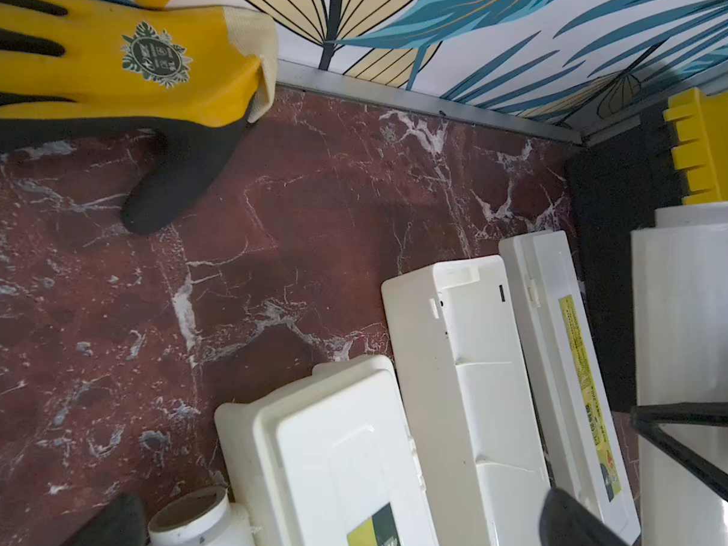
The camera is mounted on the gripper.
Operator: Give the horizontal offset in the image from the fingertips to the glove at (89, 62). Use a full sentence.
Robot: The horizontal offset in the image from the tool tip to the glove is 14.1 cm left.
Operator: In the wrist camera image, does the gripper need to move up or down to point straight at the glove? Use a full sentence.
Robot: In the camera picture, the vertical way to aim at the glove is up.
Operator: What's the along-axis gap between the gripper tips and the glove? Use a full sentence.
Robot: To be level with the glove, the gripper must still advance 19.3 cm.
